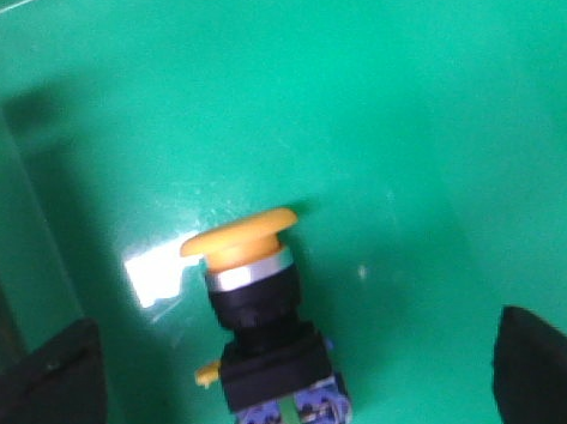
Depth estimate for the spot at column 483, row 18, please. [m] That's 0.220 m.
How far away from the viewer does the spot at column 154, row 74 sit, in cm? About 21.6 cm from the camera.
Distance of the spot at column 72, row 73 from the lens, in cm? Looks like 21.5 cm.
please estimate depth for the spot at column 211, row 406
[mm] 212 mm, roughly.
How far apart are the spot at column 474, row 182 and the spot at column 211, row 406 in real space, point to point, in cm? I get 12.5 cm.
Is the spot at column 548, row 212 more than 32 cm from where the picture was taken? Nope
